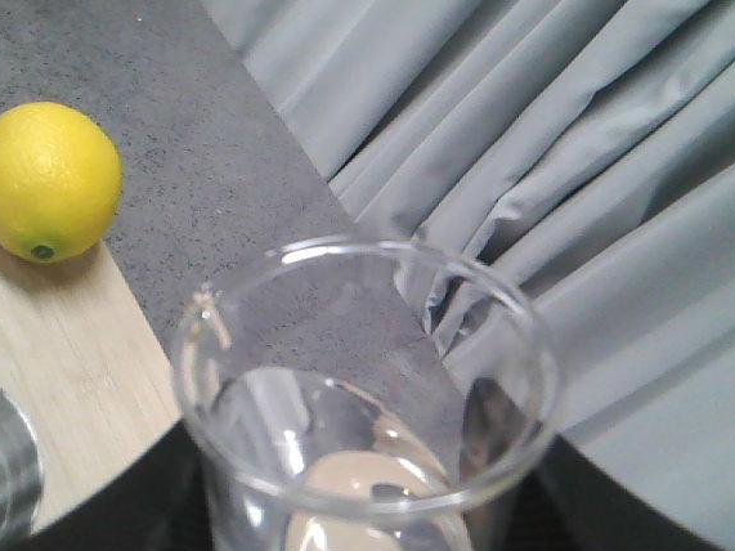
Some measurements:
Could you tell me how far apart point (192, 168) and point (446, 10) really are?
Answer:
Roughly 285 millimetres in a straight line.
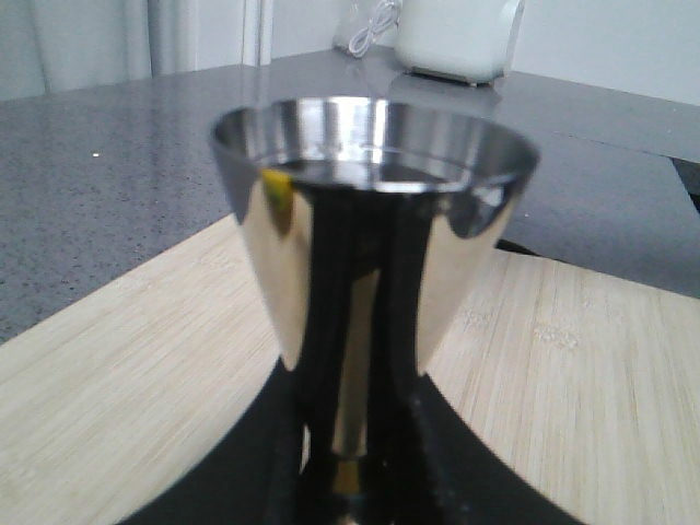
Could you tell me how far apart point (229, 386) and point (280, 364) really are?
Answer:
Roughly 113 millimetres in a straight line.
